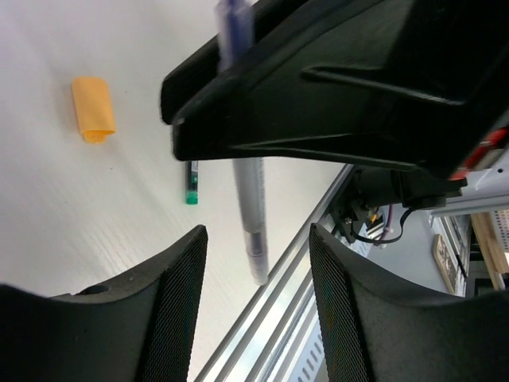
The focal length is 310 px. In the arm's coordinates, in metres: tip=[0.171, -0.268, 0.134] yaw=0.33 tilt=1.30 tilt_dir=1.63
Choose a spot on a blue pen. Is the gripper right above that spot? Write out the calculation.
Blue pen: at (235, 36)
Going straight down, the gripper lands at: (140, 253)
Gap right in the picture ~ -0.065 m, after correcting for the viewing angle (in raw pixels, the point is right of the landing spot)
Gap up in the picture ~ 0.030 m
Picture right, in the arm's axes = (cos(yaw), sin(yaw)) = (cos(0.33), sin(0.33)) = (0.946, 0.324)
Picture up, in the arm's axes = (-sin(yaw), cos(yaw)) = (-0.324, 0.946)
Move = gap right * picture right + gap up * picture up = -0.065 * (0.946, 0.324) + 0.030 * (-0.324, 0.946) = (-0.071, 0.007) m
New position = tip + move = (0.171, -0.268) + (-0.071, 0.007) = (0.100, -0.261) m
Distance to move = sqrt((-0.071)**2 + 0.007**2) = 0.071 m
Lined up (within 0.02 m)? 0.071 >= 0.02, so no
